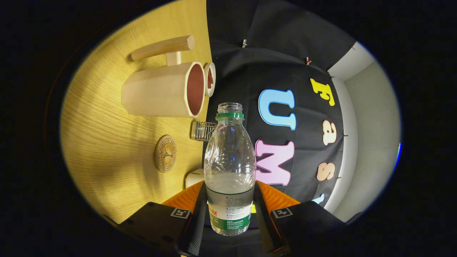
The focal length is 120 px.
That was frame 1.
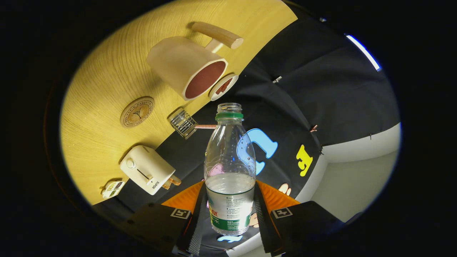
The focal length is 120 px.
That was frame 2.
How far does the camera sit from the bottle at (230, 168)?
4.0 inches
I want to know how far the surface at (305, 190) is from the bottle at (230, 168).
63.4 inches
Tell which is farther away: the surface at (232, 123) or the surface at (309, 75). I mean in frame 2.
The surface at (309, 75)
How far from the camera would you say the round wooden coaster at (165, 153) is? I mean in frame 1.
9.2 inches
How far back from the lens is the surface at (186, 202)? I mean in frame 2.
3.2 inches
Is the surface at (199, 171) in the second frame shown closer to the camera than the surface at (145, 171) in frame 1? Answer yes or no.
No
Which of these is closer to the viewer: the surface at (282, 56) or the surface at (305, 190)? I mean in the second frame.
The surface at (282, 56)
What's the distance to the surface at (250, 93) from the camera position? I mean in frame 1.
30.9 inches
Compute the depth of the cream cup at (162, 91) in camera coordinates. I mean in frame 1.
3.6 inches
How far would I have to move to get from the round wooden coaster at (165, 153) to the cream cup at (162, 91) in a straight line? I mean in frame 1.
7.6 inches
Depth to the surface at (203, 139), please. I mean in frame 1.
17.1 inches
